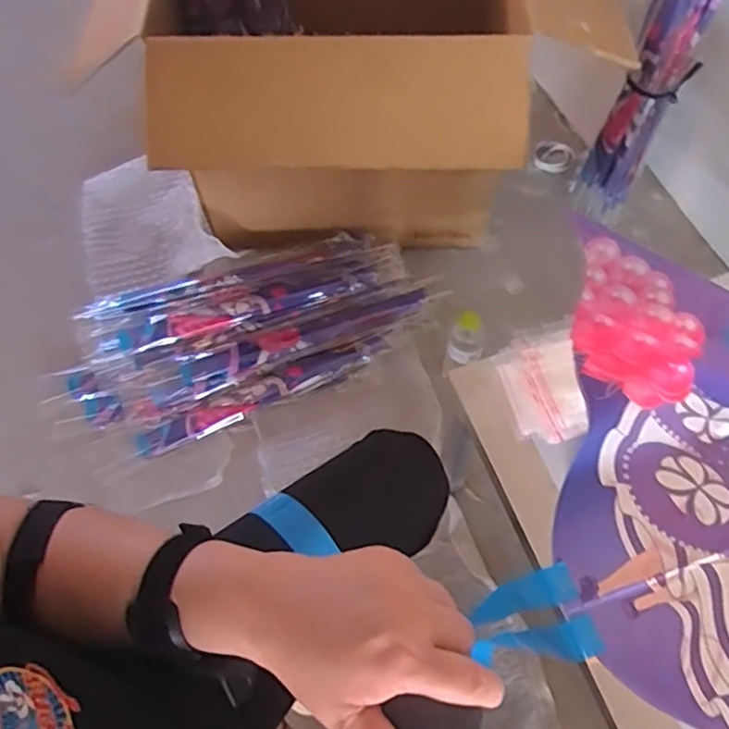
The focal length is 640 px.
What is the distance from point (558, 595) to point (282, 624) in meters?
0.431

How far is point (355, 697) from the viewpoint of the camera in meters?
0.322

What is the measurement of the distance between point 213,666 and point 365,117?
2.728 feet

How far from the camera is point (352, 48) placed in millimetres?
958

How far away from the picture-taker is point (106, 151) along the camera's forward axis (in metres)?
1.356

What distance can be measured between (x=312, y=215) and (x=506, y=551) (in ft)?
2.432

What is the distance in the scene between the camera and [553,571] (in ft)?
2.230

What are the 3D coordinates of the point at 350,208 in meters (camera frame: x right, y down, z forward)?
(-0.028, -0.304, 1.243)

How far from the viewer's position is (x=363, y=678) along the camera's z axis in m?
0.322

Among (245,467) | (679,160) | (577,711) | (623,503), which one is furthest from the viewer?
(679,160)

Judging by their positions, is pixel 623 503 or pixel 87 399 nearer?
pixel 623 503

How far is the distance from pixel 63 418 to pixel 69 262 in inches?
18.42

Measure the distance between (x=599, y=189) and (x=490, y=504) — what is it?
2.313 ft

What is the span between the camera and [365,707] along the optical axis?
32.6 centimetres

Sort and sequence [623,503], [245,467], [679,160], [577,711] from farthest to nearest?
1. [679,160]
2. [245,467]
3. [577,711]
4. [623,503]

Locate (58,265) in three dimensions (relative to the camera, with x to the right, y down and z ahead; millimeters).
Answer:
(-729, -235, 1519)

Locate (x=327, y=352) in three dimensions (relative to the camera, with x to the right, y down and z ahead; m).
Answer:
(-0.072, -0.023, 1.247)

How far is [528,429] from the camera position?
0.740 m

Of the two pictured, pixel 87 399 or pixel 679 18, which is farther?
pixel 87 399

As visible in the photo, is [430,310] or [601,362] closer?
[601,362]

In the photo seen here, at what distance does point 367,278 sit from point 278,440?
0.373 metres

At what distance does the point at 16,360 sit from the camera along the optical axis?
162.7 cm

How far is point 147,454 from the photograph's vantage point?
1.192 meters
